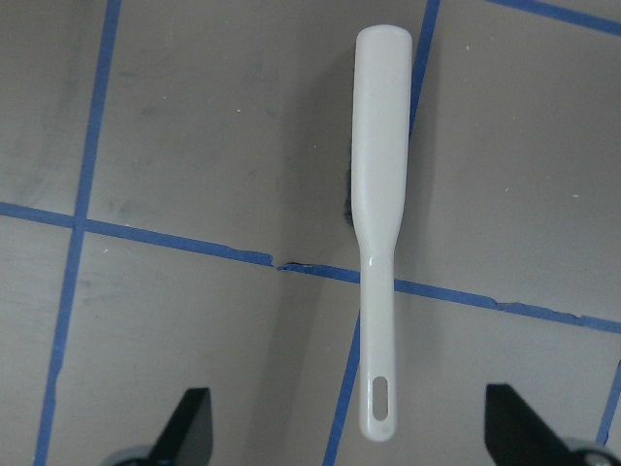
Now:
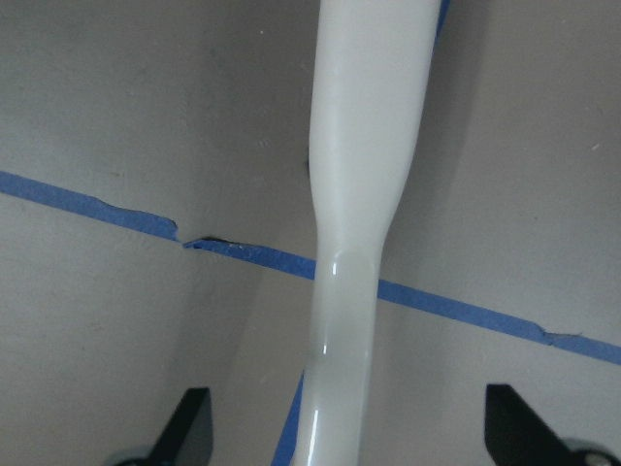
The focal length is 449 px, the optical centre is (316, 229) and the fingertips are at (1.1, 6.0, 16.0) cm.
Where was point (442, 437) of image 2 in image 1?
[442, 379]
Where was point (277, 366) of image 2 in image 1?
[336, 340]
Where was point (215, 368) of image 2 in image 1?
[298, 345]
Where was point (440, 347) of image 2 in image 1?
[434, 318]
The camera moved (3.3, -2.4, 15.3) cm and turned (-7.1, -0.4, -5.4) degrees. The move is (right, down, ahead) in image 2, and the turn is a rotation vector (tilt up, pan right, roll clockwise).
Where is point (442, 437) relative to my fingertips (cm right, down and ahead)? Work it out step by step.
Same point in image 1: (442, 379)
Lens distortion: small
Corrected for the turn = (442, 379) rotated by (7.1, 0.4, 5.4) degrees = (429, 330)
Parallax in y = 330 - 437 = -107 px
Pixels from centre = 330 - 229 = 101 px
Depth = (focal length * move down - pixels from centre * move ahead) / parallax = (449 * (-2.4) - 101 * 15.3) / (-107) = (-1077.6 - 1545.3) / (-107) = -2622.9 / (-107) = 24.5 cm
Right of the camera = (x - centre x) * depth / focal length = (442 - 316) * 24.5 / 449 = 6.9 cm
Down from the camera = (y - centre y) * depth / focal length = (437 - 229) * 24.5 / 449 = 11.3 cm
From the fingertips = (right, down, depth) - fingertips = (6.9, 11.3, 24.5) - (1.1, 6.0, 16.0) = (5.8, 5.3, 8.5) cm
Between the fingers? no
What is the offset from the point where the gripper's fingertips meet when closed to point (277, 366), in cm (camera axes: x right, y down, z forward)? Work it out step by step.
Same point in image 1: (336, 340)
Lens distortion: small
Corrected for the turn = (336, 340) rotated by (7.1, 0.4, 5.4) degrees = (331, 284)
Parallax in y = 284 - 366 = -82 px
Pixels from centre = 284 - 229 = 55 px
Depth = (focal length * move down - pixels from centre * move ahead) / parallax = (449 * (-2.4) - 55 * 15.3) / (-82) = (-1077.6 - 841.5) / (-82) = -1919.1 / (-82) = 23.4 cm
Right of the camera = (x - centre x) * depth / focal length = (277 - 316) * 23.4 / 449 = -2.0 cm
Down from the camera = (y - centre y) * depth / focal length = (366 - 229) * 23.4 / 449 = 7.1 cm
From the fingertips = (right, down, depth) - fingertips = (-2.0, 7.1, 23.4) - (1.1, 6.0, 16.0) = (-3.1, 1.1, 7.4) cm
Between the fingers? no
